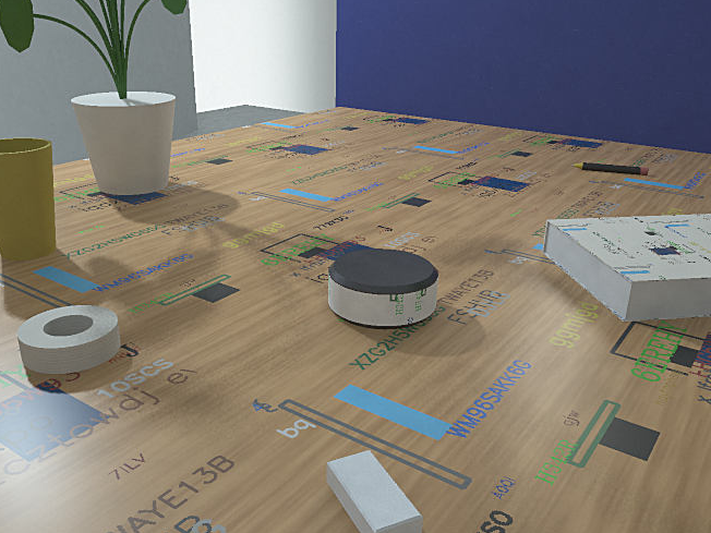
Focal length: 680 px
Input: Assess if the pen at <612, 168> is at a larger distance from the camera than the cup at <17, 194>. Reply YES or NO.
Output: YES
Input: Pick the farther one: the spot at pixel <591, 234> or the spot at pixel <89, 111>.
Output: the spot at pixel <89, 111>
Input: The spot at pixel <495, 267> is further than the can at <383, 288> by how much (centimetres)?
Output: roughly 13.2 cm
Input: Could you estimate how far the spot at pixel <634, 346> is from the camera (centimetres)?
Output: roughly 48.5 cm
